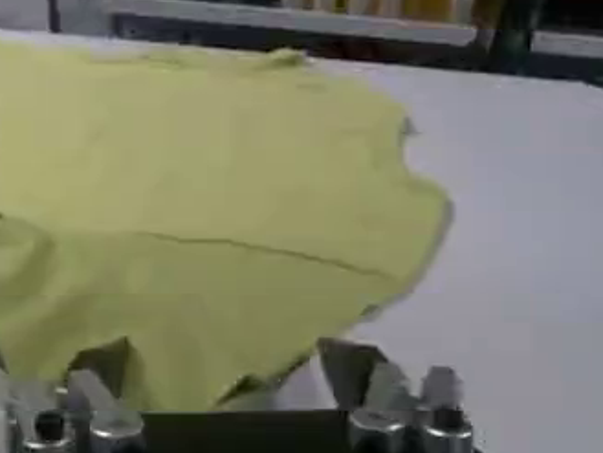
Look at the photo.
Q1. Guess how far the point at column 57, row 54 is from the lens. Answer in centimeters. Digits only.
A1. 60.6

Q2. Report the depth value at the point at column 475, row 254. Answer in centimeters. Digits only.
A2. 34.1

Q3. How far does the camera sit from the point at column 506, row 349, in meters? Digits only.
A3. 0.270

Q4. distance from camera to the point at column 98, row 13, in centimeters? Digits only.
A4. 146.2

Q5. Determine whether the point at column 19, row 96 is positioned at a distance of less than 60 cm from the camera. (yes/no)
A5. yes

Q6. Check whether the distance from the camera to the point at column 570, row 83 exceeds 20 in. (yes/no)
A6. yes

